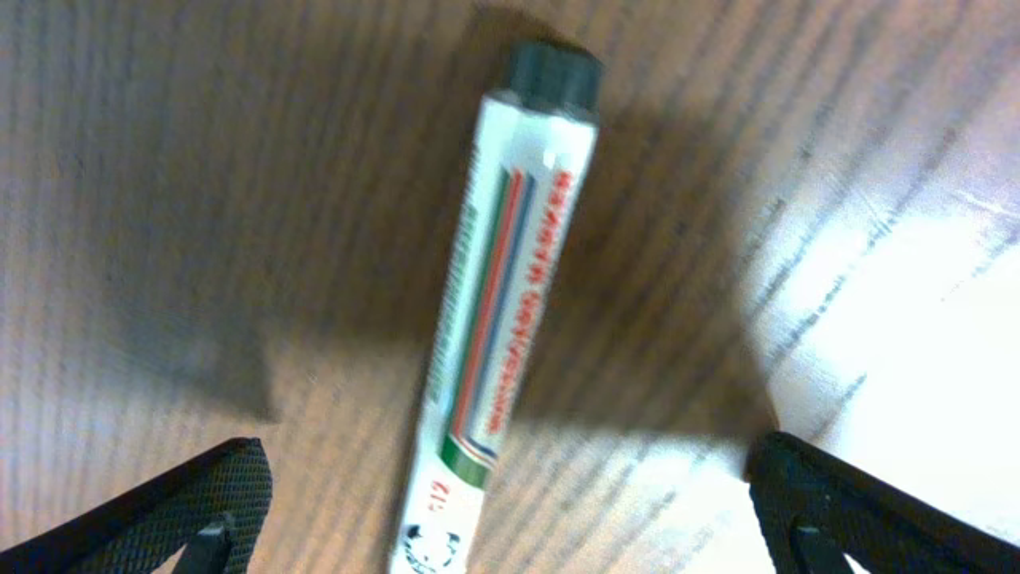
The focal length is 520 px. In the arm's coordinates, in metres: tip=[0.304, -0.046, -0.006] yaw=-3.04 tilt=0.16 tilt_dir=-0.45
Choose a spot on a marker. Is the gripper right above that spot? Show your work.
Marker: at (536, 129)
Where the gripper would land: (504, 474)
Offset right in the picture ≈ 0.004 m
Offset up in the picture ≈ 0.061 m
Picture right, in the arm's axes = (cos(yaw), sin(yaw)) = (cos(-3.04), sin(-3.04)) = (-0.995, -0.101)
Picture up, in the arm's axes = (-sin(yaw), cos(yaw)) = (0.101, -0.995)
Move = offset right × picture right + offset up × picture up = 0.004 × (-0.995, -0.101) + 0.061 × (0.101, -0.995) = (0.002, -0.061) m
Goal = tip + move = (0.304, -0.046) + (0.002, -0.061) = (0.306, -0.107) m
Length of the move = √(0.002² + (-0.061)²) = 0.061 m
Lined up (within 0.02 m)? 0.061 ≥ 0.02, so no
